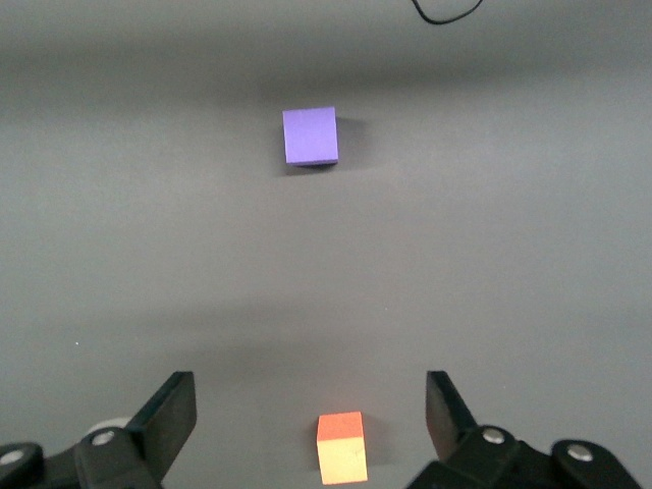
The distance between the lens and the orange block at (342, 447) is 504 mm.
From the lens, the purple block at (310, 134) is about 456 mm away.
Of point (128, 34) and point (141, 423), nearest the camera position is point (141, 423).
Relative to the camera, point (228, 466) sits at a depth of 580 mm.
In this image, the depth of point (574, 340) is roughly 537 mm.
By my estimate, point (420, 275) is 532 mm from the camera.
The distance from the purple block at (310, 134) to the orange block at (342, 447) is 393 mm.
